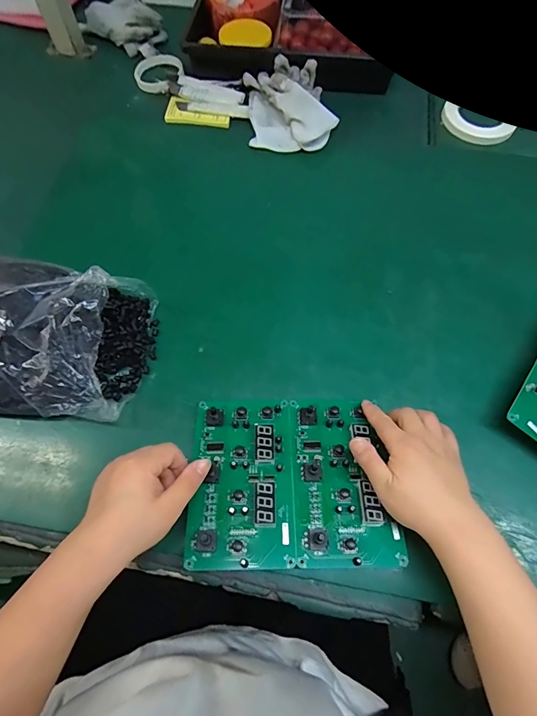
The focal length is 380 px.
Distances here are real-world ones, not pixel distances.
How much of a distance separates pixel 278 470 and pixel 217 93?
64.3 centimetres

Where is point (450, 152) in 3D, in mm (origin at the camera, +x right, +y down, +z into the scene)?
(302, -342, 633)

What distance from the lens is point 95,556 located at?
293 mm

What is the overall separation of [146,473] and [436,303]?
0.387 m

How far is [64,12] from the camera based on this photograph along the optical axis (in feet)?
2.247

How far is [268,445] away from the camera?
388 mm

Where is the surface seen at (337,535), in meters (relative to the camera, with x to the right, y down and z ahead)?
(0.064, 0.165, 0.352)

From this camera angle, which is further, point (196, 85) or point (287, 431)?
point (196, 85)

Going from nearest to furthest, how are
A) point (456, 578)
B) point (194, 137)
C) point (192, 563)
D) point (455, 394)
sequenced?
point (456, 578) → point (192, 563) → point (455, 394) → point (194, 137)

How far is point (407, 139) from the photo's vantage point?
0.638 m

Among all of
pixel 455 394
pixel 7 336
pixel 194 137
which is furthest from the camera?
pixel 194 137

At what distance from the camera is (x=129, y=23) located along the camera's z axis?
70.7 cm

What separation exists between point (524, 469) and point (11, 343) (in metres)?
0.559

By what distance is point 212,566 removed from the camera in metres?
0.341

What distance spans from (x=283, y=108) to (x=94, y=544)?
66.5cm

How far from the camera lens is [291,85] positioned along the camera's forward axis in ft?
2.047

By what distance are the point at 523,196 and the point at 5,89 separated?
3.258 ft

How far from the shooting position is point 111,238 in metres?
0.672

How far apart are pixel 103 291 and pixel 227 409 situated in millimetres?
183

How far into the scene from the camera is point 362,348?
463 mm

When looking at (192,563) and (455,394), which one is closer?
(192,563)

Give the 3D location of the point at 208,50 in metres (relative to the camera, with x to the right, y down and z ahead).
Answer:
(-0.104, -0.536, 0.663)
